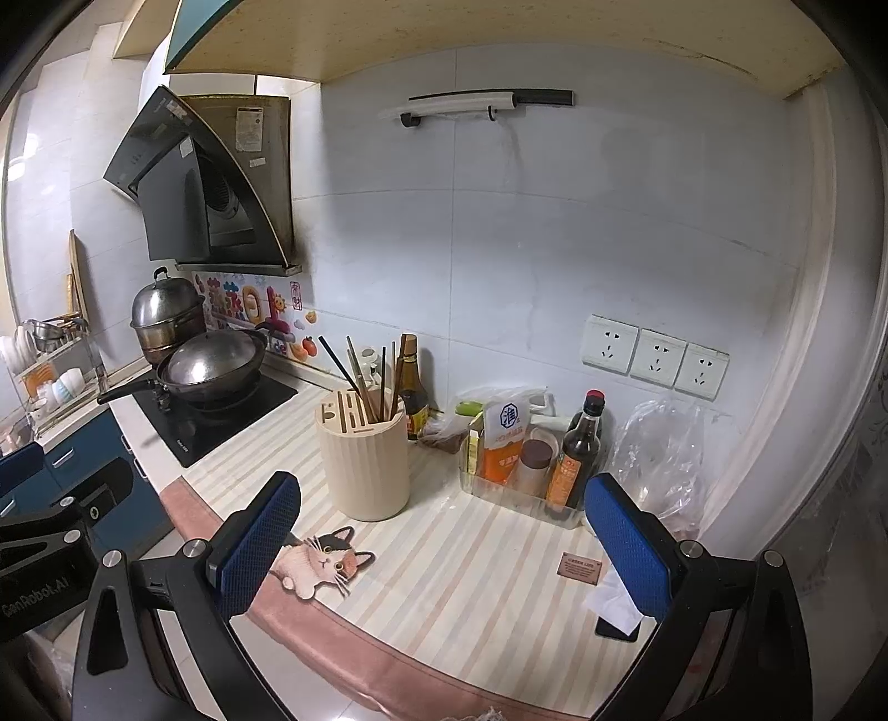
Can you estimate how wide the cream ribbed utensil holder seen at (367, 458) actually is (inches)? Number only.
5.4
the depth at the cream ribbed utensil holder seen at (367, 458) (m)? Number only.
0.491
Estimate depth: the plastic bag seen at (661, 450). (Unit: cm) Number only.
46.0
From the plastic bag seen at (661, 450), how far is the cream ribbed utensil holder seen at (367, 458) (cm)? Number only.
46.3
